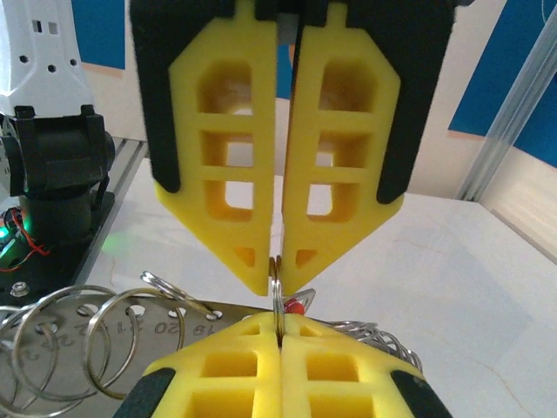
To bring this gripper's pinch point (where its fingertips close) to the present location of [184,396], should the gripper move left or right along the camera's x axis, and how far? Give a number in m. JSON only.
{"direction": "left", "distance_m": 0.017}

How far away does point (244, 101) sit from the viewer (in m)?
0.08

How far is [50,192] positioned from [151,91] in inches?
12.62

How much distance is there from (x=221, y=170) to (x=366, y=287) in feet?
1.25

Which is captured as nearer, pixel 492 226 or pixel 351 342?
pixel 351 342

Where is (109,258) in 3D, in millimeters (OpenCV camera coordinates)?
(-182, 53, 369)

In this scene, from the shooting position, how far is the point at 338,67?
0.206 ft

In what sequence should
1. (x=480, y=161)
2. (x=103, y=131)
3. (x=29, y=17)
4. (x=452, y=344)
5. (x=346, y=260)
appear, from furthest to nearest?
(x=480, y=161), (x=346, y=260), (x=452, y=344), (x=103, y=131), (x=29, y=17)

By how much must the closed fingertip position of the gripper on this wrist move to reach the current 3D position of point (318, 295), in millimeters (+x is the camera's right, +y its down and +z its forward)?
(46, 65, 294)

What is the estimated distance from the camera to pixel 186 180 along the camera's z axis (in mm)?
71

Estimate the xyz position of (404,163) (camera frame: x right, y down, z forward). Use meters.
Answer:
(0.025, -0.009, 0.068)

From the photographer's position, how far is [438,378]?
1.059 ft

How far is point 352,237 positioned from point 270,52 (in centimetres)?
4.1

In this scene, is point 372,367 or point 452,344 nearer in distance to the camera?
point 372,367

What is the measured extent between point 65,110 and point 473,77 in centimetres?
71.1

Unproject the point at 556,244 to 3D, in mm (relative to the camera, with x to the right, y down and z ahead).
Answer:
(506, 64, 612)

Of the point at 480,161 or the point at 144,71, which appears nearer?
the point at 144,71

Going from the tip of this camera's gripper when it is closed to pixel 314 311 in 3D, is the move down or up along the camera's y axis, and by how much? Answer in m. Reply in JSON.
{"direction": "down", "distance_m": 0.076}

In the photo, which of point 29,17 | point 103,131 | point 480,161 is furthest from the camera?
point 480,161

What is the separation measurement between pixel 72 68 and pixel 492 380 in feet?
1.58

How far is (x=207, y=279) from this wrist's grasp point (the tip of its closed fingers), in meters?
0.29

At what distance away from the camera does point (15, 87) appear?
0.856ft

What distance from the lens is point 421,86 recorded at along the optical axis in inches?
2.43

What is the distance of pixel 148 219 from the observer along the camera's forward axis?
0.44 metres

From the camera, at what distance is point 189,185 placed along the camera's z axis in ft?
0.24

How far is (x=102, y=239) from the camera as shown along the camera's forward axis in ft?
1.29

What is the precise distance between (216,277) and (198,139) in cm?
32.7
